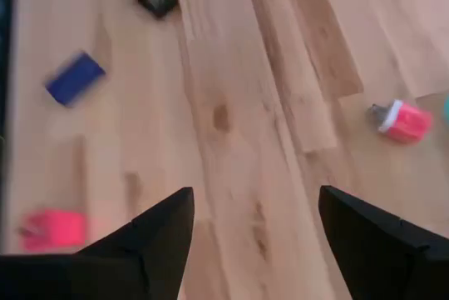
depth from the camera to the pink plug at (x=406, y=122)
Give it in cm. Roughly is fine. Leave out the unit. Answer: 24
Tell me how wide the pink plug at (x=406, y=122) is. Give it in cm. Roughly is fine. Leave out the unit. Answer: 3
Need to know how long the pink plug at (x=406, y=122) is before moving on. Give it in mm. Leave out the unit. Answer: 54
